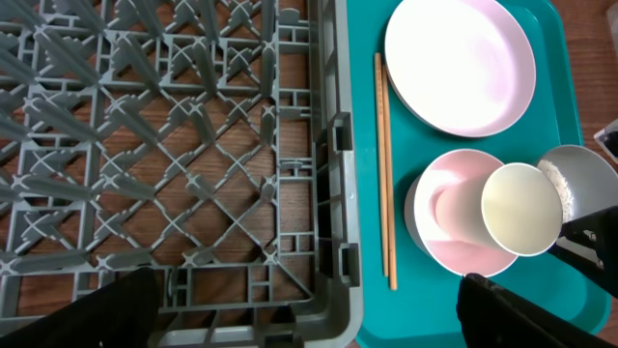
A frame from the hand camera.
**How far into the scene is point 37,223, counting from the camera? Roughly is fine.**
Approximately 244 millimeters.

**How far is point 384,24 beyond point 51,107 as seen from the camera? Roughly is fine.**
It's 142 millimeters farther away.

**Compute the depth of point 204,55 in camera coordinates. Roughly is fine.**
Roughly 238 millimeters.

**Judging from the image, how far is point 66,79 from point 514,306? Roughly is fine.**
roughly 360 millimeters

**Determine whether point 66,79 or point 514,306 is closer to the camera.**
The nearer one is point 514,306.

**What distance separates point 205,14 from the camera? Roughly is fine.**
Close to 268 millimeters.

